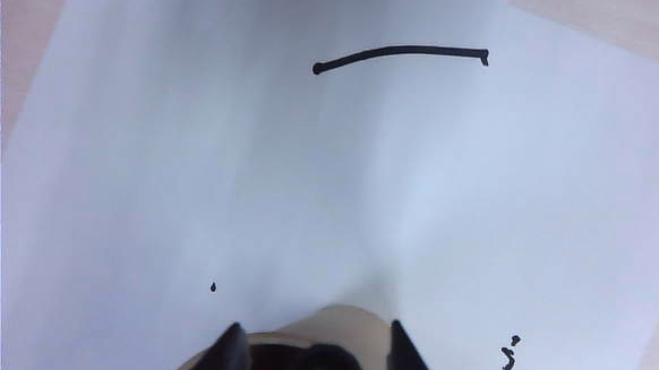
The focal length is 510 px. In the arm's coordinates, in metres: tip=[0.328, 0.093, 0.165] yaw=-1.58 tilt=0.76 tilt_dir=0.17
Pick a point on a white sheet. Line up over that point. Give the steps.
White sheet: pixel (469, 200)
Going straight down, the gripper lands at: (402, 275)
Gap right in the image ≈ 0.029 m
Gap up in the image ≈ 0.031 m
Image right, in the arm's axes = (cos(yaw), sin(yaw)) = (cos(-1.58), sin(-1.58)) = (-0.009, -1.000)
Image up, in the arm's axes = (-sin(yaw), cos(yaw)) = (1.000, -0.009)
Move = gap right * image right + gap up * image up = 0.029 * (-0.009, -1.000) + 0.031 * (1.000, -0.009) = (0.031, -0.029) m
Goal = tip + move = (0.328, 0.093) + (0.031, -0.029) = (0.359, 0.064) m
Distance to move = sqrt(0.031^2 + (-0.029)^2) = 0.042 m
Lined up before the move (within 0.02 m)? 0.042 >= 0.02, so no
